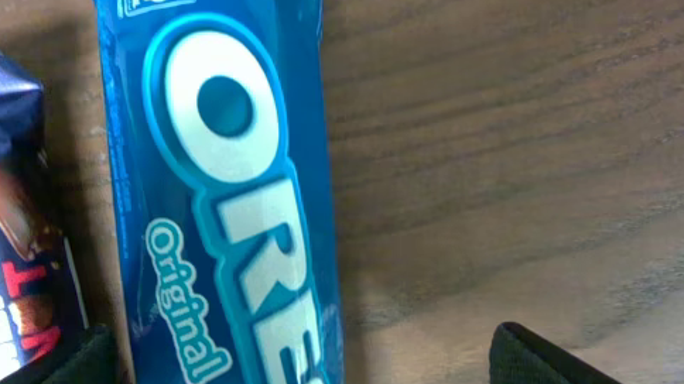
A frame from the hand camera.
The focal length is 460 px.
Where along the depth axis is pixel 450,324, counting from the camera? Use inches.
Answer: Depth: 4.9 in.
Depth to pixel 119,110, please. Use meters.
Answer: I'd say 0.082 m.
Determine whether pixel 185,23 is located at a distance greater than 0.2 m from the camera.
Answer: No
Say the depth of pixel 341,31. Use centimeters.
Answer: 12.1 cm or so.
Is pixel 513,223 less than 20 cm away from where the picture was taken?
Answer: Yes
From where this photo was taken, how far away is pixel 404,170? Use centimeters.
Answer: Looks like 12.3 cm.
